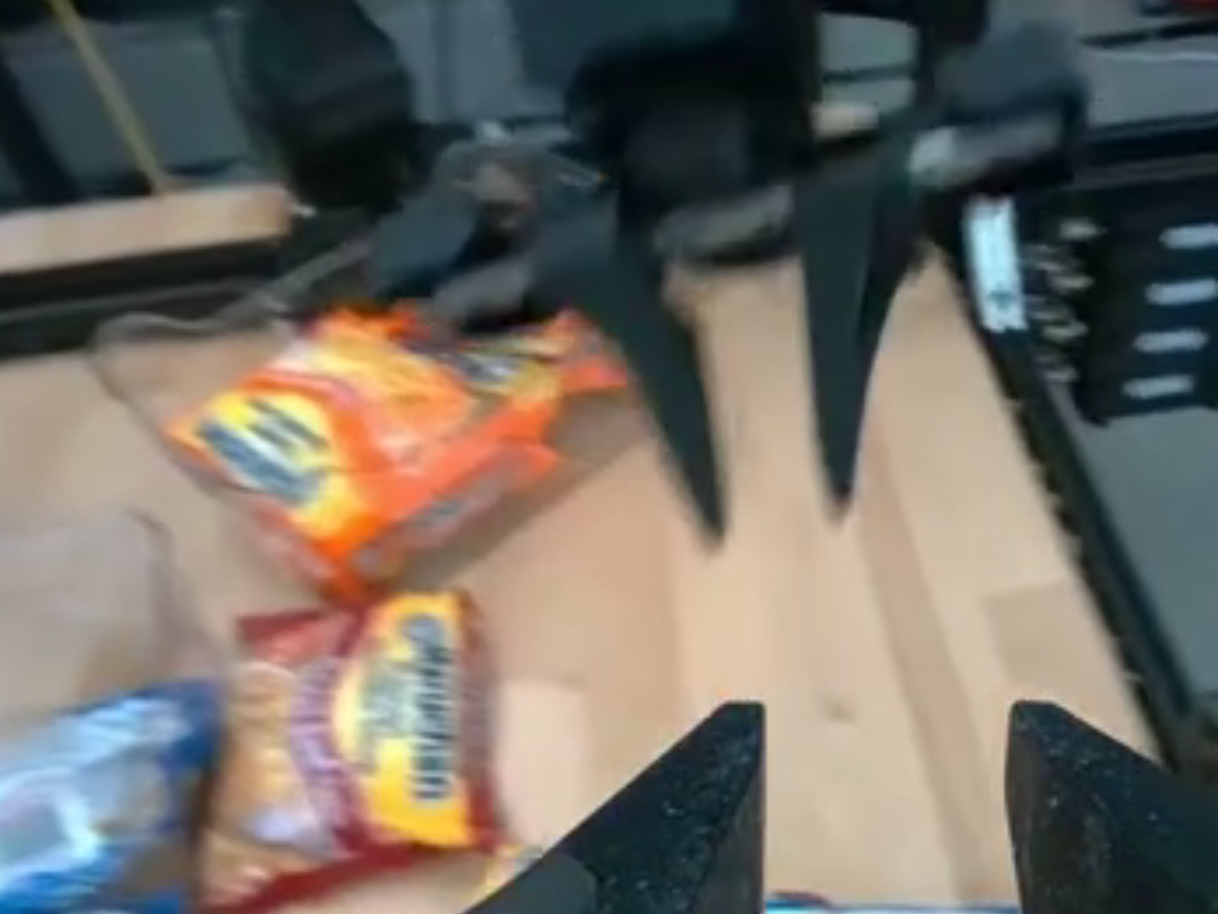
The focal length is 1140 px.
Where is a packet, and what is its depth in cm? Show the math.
Pixel: (358, 765)
Edges: (225, 765), (490, 738)
Span in pixels = √((490 − 225)² + (765 − 738)²) = 266 px
True span ≈ 10.5 cm
Distance = focal length × true span ÷ span in pixels = 1140 × 10.5 ÷ 266 = 45.0 cm
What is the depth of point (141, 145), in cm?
248.5
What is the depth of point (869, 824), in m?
0.46
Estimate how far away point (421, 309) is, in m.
0.30
